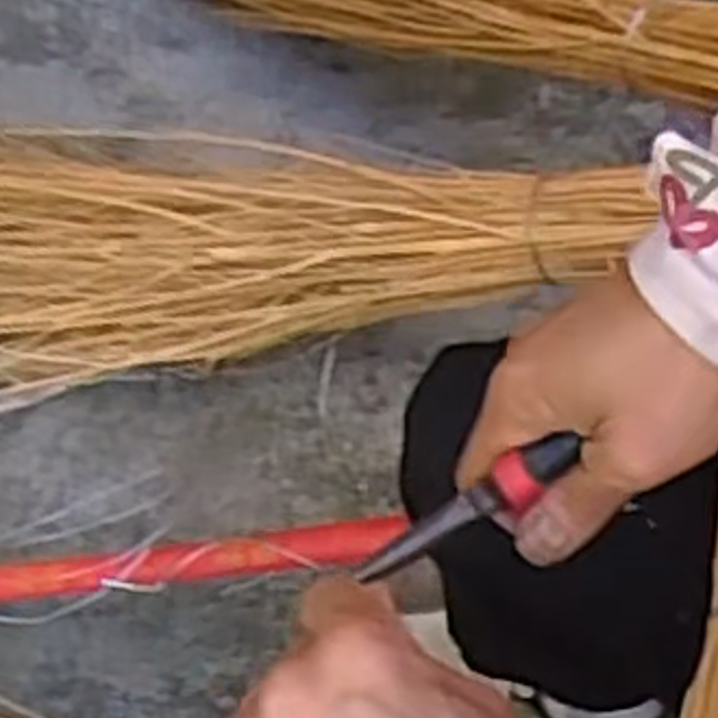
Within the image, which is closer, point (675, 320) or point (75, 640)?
point (675, 320)

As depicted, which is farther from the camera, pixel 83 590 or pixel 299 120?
pixel 299 120

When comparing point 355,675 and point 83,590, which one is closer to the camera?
point 355,675

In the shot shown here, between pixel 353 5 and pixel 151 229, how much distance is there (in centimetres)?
26.3

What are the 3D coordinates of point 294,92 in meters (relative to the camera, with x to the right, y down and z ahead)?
(-0.053, -0.227, 1.229)

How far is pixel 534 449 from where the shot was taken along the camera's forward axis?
430 mm

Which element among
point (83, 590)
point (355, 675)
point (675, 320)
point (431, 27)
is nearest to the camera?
point (355, 675)

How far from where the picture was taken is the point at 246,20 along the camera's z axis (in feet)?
3.96

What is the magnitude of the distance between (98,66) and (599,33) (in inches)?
19.75

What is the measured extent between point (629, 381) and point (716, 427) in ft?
0.10

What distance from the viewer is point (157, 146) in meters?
0.99

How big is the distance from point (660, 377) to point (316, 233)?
0.54m

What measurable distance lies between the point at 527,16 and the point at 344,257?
230mm

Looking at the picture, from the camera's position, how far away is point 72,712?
0.96m

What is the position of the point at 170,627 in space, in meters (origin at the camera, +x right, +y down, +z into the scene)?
(-0.137, 0.196, 1.010)

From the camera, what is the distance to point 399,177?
891mm

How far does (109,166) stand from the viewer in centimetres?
98.6

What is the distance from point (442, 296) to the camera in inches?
35.86

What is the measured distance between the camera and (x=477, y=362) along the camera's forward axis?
2.029ft

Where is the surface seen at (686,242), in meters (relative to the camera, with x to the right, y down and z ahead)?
(0.094, -0.033, 0.397)

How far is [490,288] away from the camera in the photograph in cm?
89.3

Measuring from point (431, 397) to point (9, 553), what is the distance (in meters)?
0.48

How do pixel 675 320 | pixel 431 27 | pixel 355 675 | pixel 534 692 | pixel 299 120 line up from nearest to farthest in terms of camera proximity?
1. pixel 355 675
2. pixel 675 320
3. pixel 534 692
4. pixel 431 27
5. pixel 299 120
